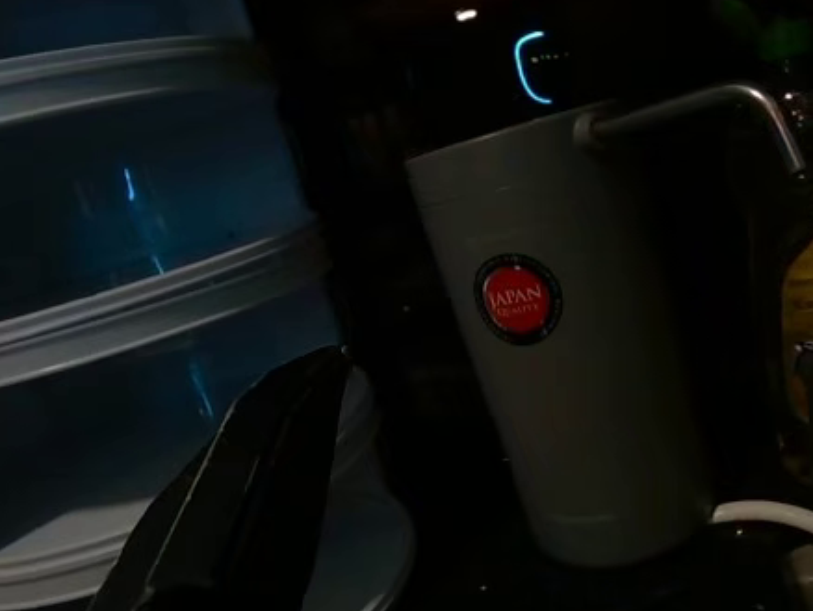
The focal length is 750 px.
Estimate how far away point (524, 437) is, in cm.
39.0
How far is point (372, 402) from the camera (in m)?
0.42
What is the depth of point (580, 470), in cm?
38.2
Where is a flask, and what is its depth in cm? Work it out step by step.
Location: (568, 344)
Edge pixels: (504, 130), (653, 554)
Size in the image = sqrt((653 - 504)**2 + (554 - 130)**2) = 449 px
True size ~ 23.2 cm
Depth = focal length * true size / size in the image = 750 * 23.2 / 449 = 38.8 cm
